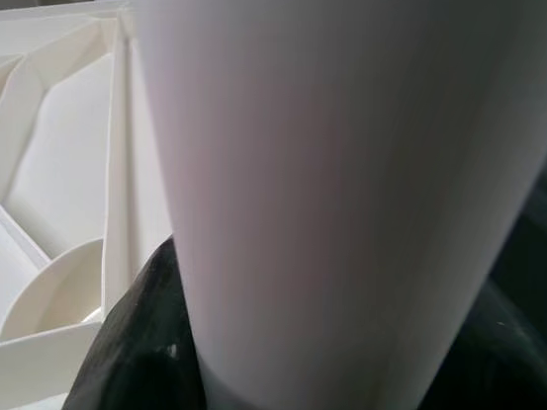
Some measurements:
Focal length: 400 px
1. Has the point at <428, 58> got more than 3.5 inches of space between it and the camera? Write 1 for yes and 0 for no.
0
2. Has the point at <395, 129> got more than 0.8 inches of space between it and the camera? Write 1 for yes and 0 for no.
1
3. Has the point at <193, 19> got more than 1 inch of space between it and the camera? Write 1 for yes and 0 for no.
1
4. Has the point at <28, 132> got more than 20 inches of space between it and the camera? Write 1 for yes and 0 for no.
0
